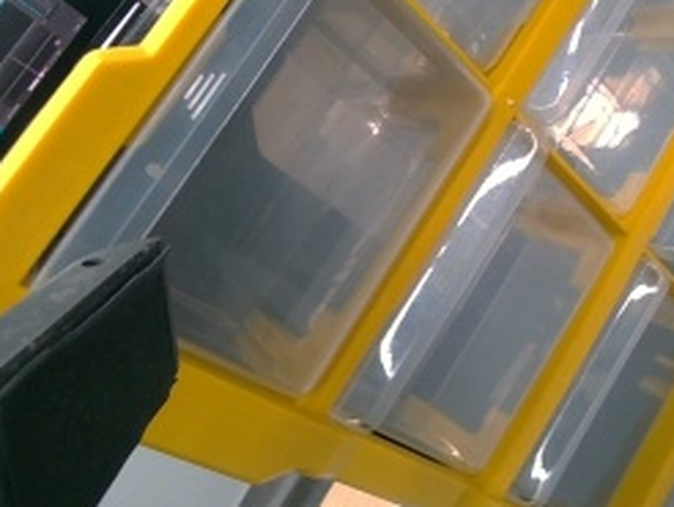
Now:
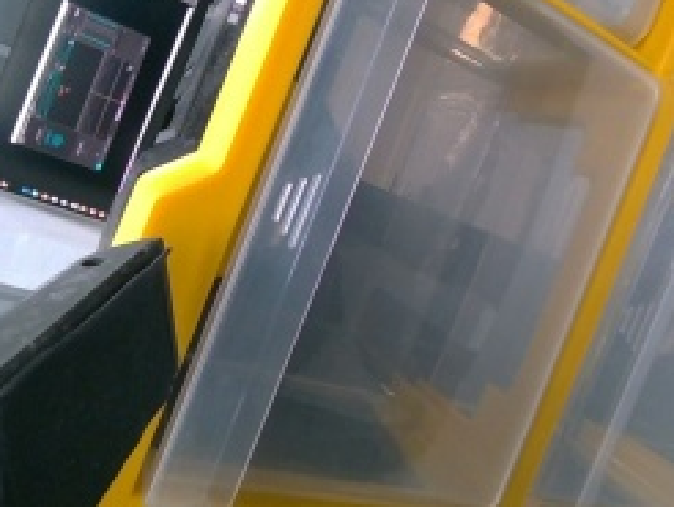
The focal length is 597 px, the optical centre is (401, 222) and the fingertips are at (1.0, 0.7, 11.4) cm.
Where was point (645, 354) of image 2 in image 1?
[441, 330]
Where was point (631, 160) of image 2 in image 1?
[463, 152]
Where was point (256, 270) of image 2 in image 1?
[163, 131]
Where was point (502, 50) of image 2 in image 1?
[396, 66]
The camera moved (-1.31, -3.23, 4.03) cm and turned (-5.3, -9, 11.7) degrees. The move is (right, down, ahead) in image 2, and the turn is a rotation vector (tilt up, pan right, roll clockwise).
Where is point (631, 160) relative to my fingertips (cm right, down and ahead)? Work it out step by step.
Same point in image 1: (463, 152)
Lens distortion: small
Corrected for the turn = (463, 152) rotated by (5.3, 9, -11.7) degrees = (539, 71)
Disparity in x = 539 - 631 = -92 px
Pixels from centre = 539 - 401 = 138 px
Depth = (focal length * move right - pixels from centre * move ahead) / disparity = (597 * (-1.31) - 138 * 4.03) / (-92) = (-782.07 - 556.14) / (-92) = -1338.21 / (-92) = 14.5 cm
Right of the camera = (x - centre x) * depth / focal length = (631 - 401) * 14.5 / 597 = 5.6 cm
Down from the camera = (y - centre y) * depth / focal length = (160 - 222) * 14.5 / 597 = -1.5 cm
Offset = (right, down, depth) - fingertips = (5.6, -1.5, 14.5) - (1.0, 0.7, 11.4) = (4.6, -2.2, 3.1) cm
If I closed now, would that point be between the fingertips? no
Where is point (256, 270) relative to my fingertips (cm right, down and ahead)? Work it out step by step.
Same point in image 1: (163, 131)
Lens distortion: small
Corrected for the turn = (163, 131) rotated by (5.3, 9, -11.7) degrees = (245, 119)
Disparity in y = 119 - 270 = -151 px
Pixels from centre = 119 - 222 = -103 px
Depth = (focal length * move down - pixels from centre * move ahead) / disparity = (597 * (-3.23) - (-103) * 4.03) / (-151) = (-1928.31 - (-415.09)) / (-151) = -1513.22 / (-151) = 10.0 cm
Right of the camera = (x - centre x) * depth / focal length = (256 - 401) * 10.0 / 597 = -2.4 cm
Down from the camera = (y - centre y) * depth / focal length = (270 - 222) * 10.0 / 597 = 0.8 cm
Offset = (right, down, depth) - fingertips = (-2.4, 0.8, 10.0) - (1.0, 0.7, 11.4) = (-3.4, 0.1, -1.4) cm
If I closed now, would that point be between the fingertips? maybe
